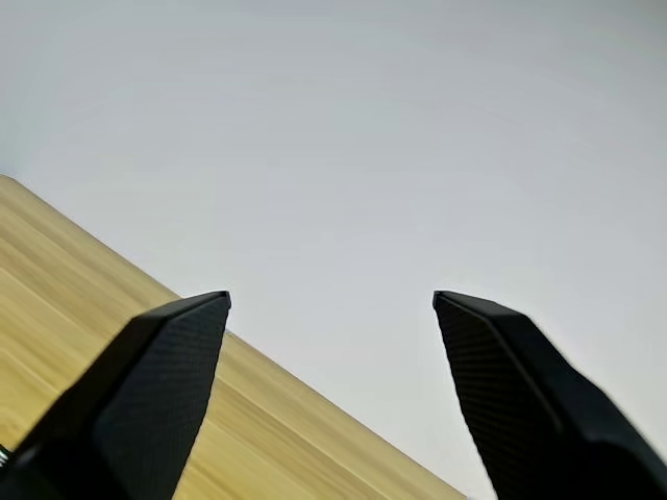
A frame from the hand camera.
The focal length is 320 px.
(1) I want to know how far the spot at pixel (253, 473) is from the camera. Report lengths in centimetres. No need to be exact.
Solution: 38cm
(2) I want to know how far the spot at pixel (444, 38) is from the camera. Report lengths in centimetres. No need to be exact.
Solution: 62cm
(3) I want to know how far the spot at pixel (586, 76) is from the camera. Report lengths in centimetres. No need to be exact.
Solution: 59cm
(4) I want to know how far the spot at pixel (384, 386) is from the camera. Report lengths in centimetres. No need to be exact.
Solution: 70cm
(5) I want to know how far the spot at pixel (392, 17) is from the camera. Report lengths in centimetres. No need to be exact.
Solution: 63cm
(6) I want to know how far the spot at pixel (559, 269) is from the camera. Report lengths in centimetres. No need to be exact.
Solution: 62cm
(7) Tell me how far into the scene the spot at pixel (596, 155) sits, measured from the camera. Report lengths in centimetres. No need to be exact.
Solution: 59cm
